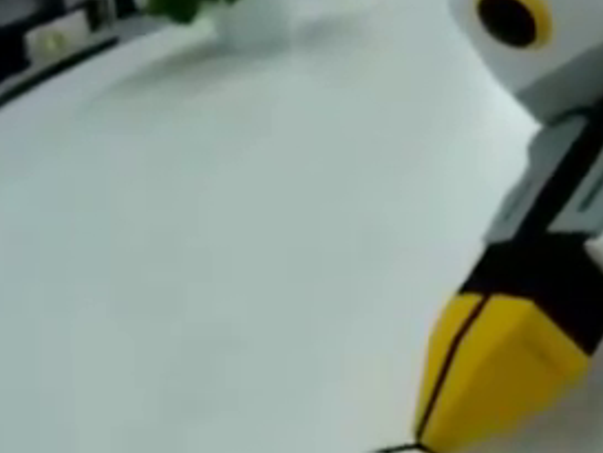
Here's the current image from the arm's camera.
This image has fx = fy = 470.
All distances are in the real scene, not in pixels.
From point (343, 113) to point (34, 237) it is 274mm.
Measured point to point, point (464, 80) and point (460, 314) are 377mm apart.
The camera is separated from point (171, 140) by 418mm.
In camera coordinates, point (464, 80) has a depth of 443mm.
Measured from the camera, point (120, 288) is 248mm away.
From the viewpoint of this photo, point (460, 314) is 131mm away.
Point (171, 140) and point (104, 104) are 252mm apart.
